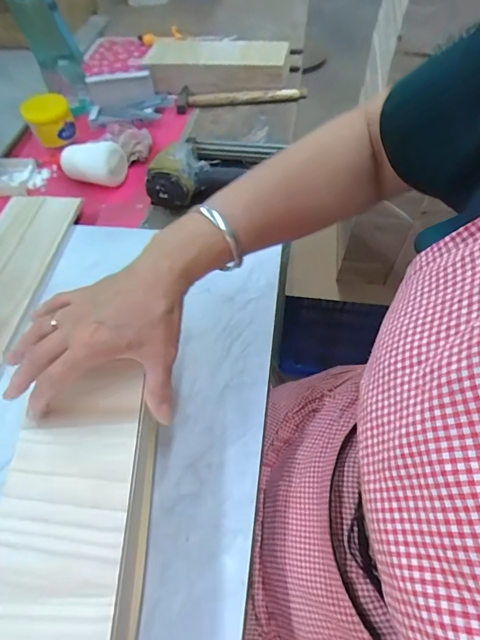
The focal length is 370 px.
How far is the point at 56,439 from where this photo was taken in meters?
0.308

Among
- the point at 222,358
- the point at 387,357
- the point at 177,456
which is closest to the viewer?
the point at 387,357

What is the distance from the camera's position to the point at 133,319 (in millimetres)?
288

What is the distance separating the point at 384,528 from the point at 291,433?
280 millimetres

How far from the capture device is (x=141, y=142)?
63.4 cm

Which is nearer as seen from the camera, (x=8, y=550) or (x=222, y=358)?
(x=8, y=550)

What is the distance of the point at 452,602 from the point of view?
133mm

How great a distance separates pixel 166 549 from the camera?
312 millimetres

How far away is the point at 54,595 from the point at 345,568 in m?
0.210

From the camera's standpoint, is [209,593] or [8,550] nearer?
[8,550]

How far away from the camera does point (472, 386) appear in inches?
5.60

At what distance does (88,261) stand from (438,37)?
0.512 m

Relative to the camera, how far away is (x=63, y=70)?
725mm

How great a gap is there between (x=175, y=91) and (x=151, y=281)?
636 millimetres

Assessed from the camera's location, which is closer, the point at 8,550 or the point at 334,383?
the point at 8,550

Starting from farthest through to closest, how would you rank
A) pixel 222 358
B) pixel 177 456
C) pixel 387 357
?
1. pixel 222 358
2. pixel 177 456
3. pixel 387 357

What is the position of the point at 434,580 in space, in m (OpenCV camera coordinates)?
(0.074, 0.098, 0.140)

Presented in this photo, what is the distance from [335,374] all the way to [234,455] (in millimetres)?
193

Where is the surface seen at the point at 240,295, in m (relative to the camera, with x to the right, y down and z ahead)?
(0.000, -0.030, 0.454)

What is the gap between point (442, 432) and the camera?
0.147 meters

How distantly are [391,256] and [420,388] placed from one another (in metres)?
0.622

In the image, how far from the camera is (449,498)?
140 millimetres

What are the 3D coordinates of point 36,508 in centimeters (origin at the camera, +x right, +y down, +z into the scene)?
(-15.3, 14.1, 27.9)
